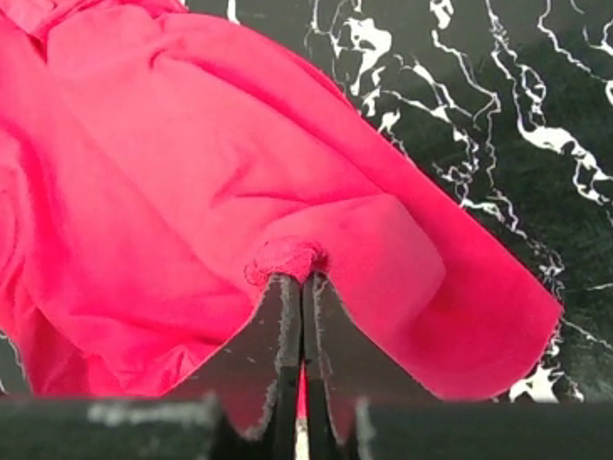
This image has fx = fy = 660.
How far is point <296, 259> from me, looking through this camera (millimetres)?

Estimated at 146 mm.

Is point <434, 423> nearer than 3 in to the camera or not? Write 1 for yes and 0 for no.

1

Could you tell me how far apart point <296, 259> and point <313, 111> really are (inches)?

~12.4 in

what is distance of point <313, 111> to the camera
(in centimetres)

I'd say 44.8 cm.

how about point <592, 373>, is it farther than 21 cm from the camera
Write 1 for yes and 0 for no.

1

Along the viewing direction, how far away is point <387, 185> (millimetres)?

Its depth is about 411 mm.

